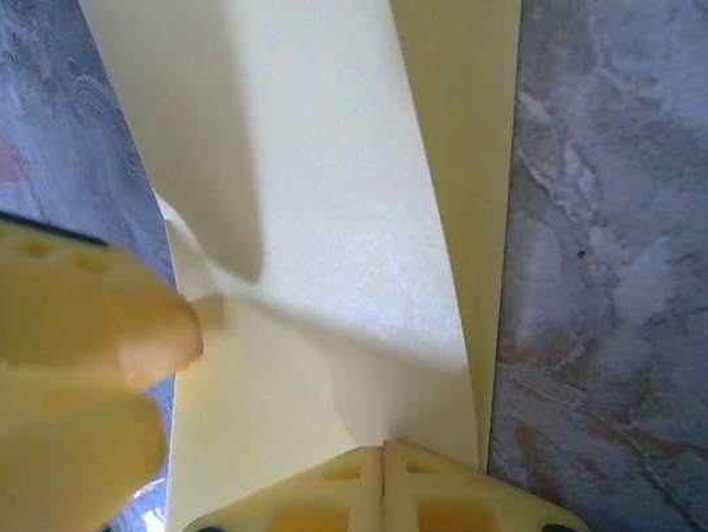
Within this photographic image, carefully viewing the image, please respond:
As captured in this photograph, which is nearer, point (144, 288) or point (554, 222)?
point (554, 222)

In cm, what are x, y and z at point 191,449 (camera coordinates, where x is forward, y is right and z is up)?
(16.3, -5.1, -5.8)

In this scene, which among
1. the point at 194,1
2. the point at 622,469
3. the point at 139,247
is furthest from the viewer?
the point at 139,247

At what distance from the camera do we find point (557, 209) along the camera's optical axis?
0.060m

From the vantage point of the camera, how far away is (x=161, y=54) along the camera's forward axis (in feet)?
0.405

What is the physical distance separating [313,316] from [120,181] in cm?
10.6

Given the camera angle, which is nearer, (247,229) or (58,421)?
(58,421)

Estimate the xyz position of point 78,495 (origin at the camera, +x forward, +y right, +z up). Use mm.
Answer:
(78, -41, -34)

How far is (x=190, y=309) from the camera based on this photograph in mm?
124

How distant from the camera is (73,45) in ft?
0.587

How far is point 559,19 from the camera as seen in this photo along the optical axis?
0.055m

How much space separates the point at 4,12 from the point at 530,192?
0.271 meters

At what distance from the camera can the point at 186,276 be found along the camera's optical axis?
138 millimetres

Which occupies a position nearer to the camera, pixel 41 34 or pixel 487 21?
pixel 487 21

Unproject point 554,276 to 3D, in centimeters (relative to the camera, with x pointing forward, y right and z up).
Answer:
(6.2, 2.5, -0.1)

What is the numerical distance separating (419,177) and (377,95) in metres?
0.014

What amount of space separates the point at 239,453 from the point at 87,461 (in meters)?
0.066

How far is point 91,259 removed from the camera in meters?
0.128

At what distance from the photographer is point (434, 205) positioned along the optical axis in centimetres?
7.2

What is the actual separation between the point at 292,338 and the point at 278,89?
4.9cm

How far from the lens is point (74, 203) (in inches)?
8.68

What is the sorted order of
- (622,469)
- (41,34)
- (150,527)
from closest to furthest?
(622,469) < (41,34) < (150,527)
